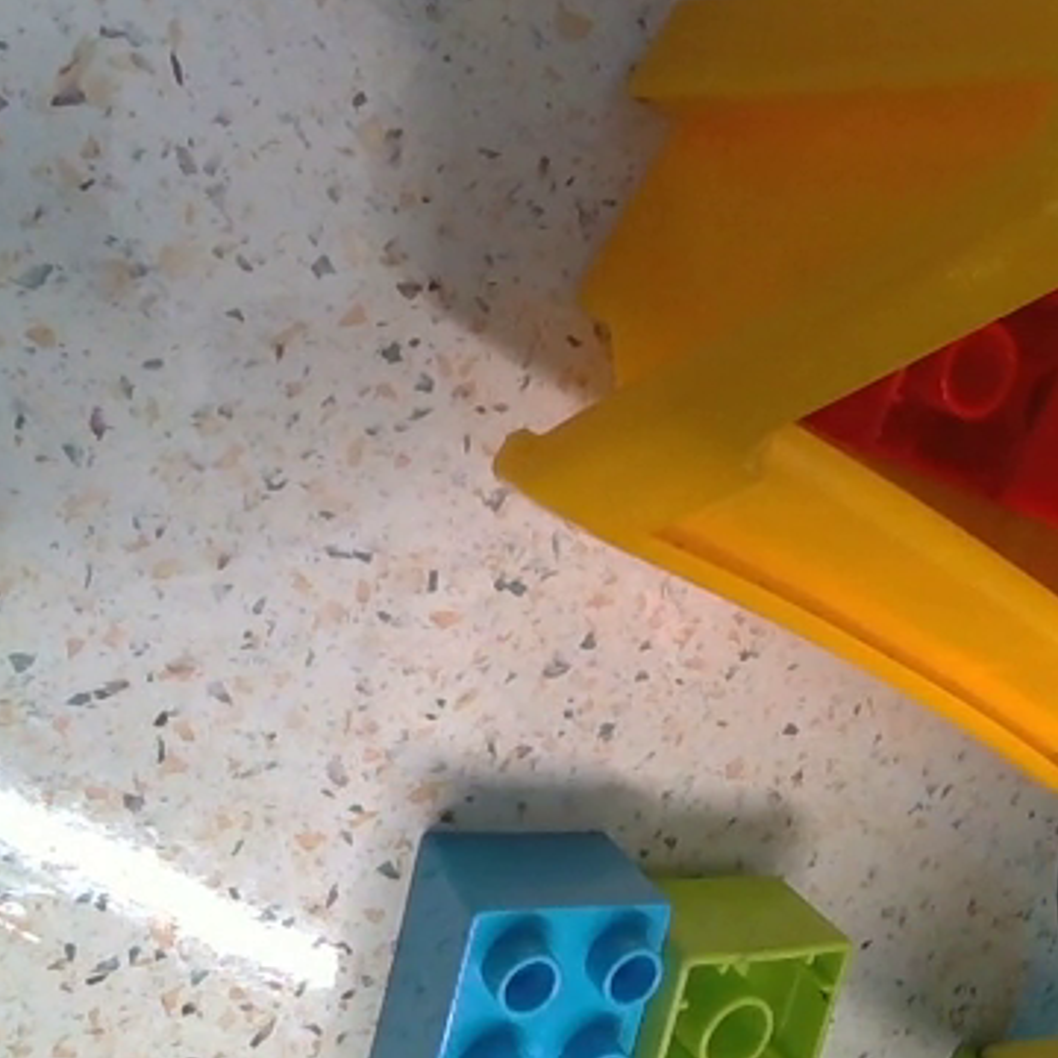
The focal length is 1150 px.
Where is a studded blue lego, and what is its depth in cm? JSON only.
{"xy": [527, 956], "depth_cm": 14.6}
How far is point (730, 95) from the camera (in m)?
0.126
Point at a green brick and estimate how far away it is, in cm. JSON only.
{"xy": [736, 1021], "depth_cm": 17.2}
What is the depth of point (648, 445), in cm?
11.5
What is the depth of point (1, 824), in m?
0.137
